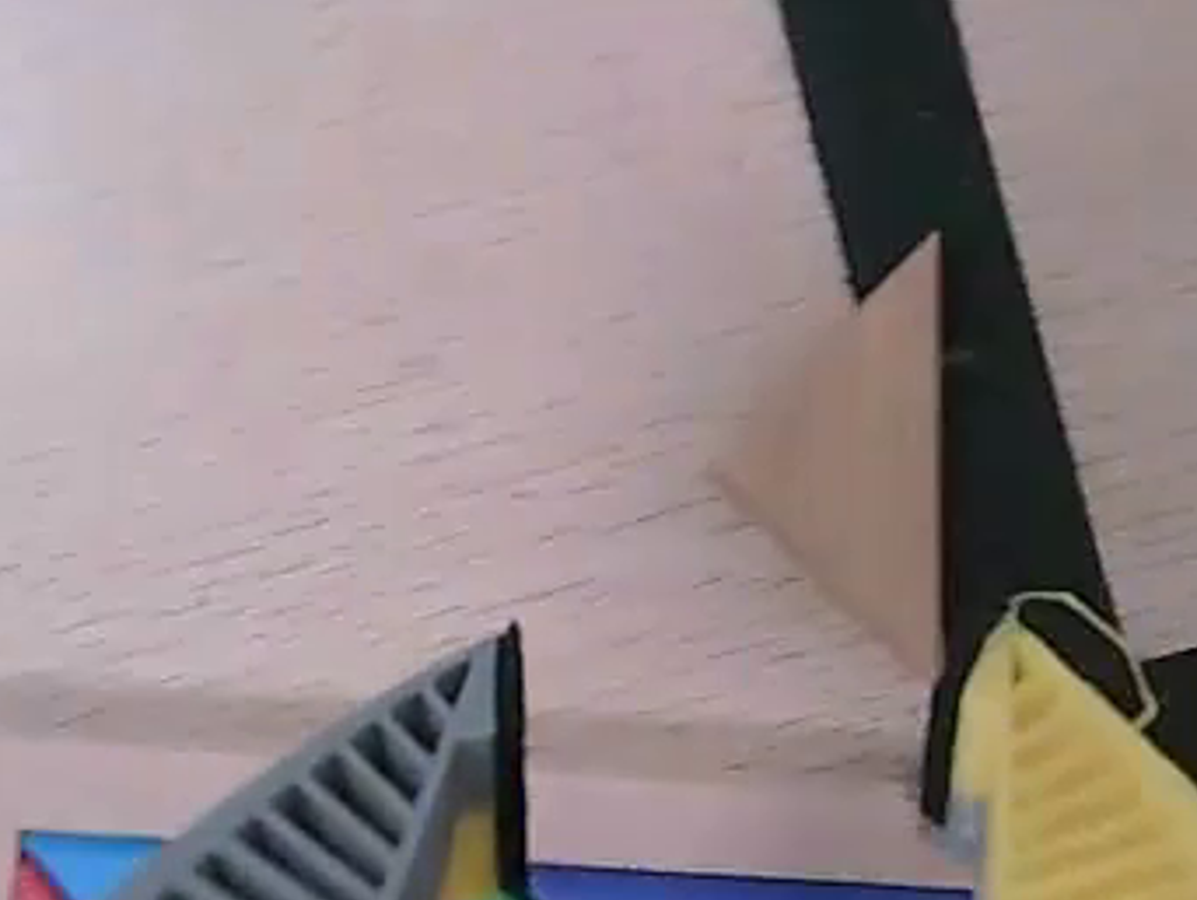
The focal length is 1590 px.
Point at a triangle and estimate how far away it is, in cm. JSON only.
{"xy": [834, 464], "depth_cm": 17.4}
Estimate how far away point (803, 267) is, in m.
0.176
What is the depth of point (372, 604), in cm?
17.3
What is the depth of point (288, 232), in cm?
17.6
